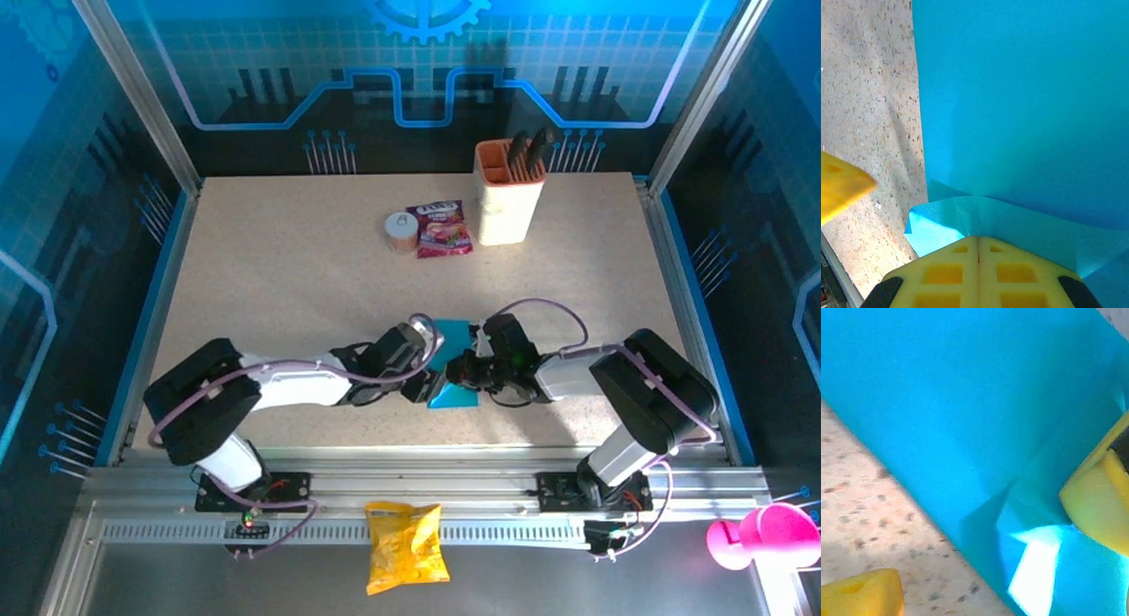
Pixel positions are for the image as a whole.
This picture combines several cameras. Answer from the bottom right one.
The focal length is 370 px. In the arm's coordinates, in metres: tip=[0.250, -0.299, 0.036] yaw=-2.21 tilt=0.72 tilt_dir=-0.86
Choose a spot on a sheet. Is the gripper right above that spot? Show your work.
Sheet: pixel (943, 370)
Where the gripper would land: (999, 580)
Offset right in the image ≈ -0.020 m
Offset up in the image ≈ 0.070 m
Image right, in the arm's axes = (cos(yaw), sin(yaw)) = (cos(-2.21), sin(-2.21)) = (-0.597, -0.803)
Image up, in the arm's axes = (-sin(yaw), cos(yaw)) = (0.803, -0.597)
Move = offset right × image right + offset up × image up = -0.020 × (-0.597, -0.803) + 0.070 × (0.803, -0.597) = (0.068, -0.026) m
Goal = tip + move = (0.250, -0.299) + (0.068, -0.026) = (0.318, -0.325) m
Length of the move = √(0.068² + (-0.026)²) = 0.073 m
Lined up (within 0.02 m)? 0.073 ≥ 0.02, so no
